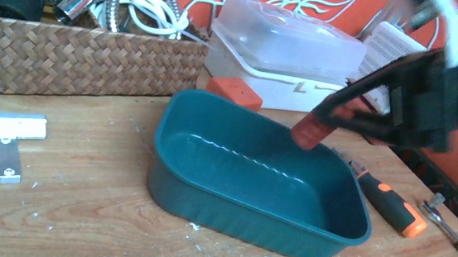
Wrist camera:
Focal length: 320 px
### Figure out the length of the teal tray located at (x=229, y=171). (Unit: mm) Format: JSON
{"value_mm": 238}

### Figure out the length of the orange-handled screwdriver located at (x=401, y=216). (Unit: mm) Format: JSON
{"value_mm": 144}

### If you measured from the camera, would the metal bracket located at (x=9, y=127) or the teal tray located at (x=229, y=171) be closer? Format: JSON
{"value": "metal bracket"}

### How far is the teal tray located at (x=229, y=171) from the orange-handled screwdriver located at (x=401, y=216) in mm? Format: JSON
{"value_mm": 264}

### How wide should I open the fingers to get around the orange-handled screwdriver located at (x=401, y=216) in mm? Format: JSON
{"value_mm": 37}

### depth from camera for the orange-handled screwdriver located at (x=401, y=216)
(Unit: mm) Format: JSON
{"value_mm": 463}

